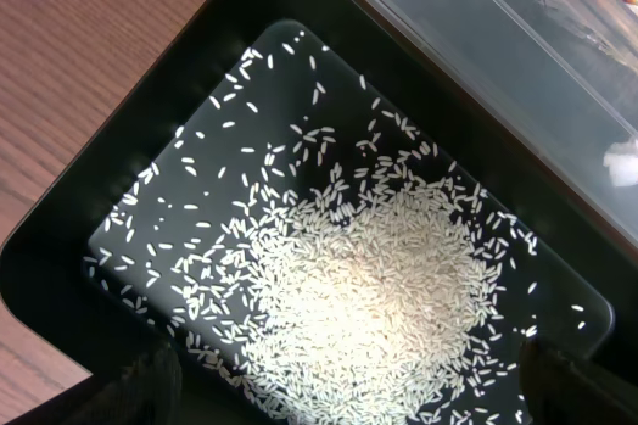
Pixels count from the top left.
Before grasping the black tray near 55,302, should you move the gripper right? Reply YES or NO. NO
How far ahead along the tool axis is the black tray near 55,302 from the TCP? 8.1 cm
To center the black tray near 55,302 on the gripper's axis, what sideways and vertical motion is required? 14.0 cm to the left, 4.7 cm down
